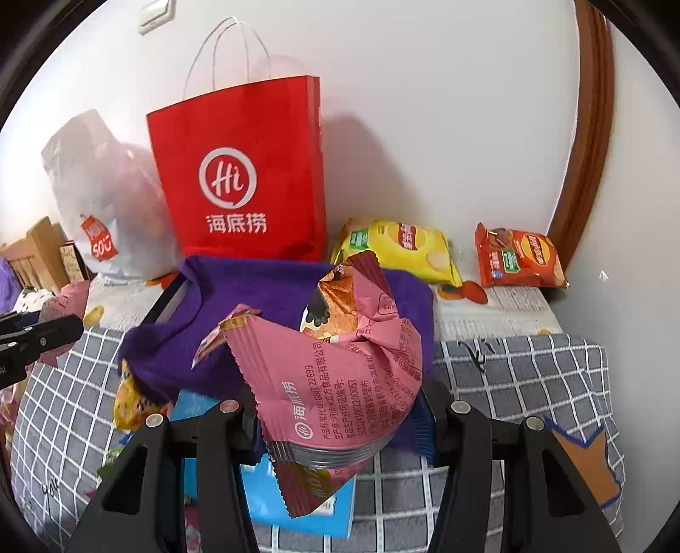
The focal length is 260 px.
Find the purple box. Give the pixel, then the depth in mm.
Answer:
(255, 298), 335 mm

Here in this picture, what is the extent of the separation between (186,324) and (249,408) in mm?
277

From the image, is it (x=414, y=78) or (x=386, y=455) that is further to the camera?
(x=414, y=78)

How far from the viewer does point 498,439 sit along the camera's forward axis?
0.200ft

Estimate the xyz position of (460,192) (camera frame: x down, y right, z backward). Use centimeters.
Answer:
(-16.7, 20.0, -40.0)

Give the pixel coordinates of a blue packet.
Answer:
[338,520]

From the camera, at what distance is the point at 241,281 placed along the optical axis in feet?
1.160

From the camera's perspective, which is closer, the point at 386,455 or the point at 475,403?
the point at 386,455

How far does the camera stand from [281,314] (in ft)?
1.040

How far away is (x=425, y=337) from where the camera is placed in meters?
0.257

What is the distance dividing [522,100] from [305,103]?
0.361m

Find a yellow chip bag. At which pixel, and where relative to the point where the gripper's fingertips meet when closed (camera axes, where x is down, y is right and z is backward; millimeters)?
(400, 251), offset (-90, 76, -232)

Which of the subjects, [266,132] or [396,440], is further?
[266,132]

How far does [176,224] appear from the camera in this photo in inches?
12.89

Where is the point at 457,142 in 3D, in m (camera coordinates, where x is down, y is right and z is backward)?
(-0.236, 0.181, -0.346)

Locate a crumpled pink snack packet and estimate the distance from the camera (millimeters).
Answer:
(353,366), 73 millimeters

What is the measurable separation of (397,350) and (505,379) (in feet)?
0.800

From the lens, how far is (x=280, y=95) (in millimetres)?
209

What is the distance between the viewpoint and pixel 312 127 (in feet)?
0.802

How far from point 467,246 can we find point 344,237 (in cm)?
24.6

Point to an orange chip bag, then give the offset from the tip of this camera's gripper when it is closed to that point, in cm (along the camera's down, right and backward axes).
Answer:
[519, 255], offset (-9.2, 28.8, -23.5)

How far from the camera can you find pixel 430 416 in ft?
0.246
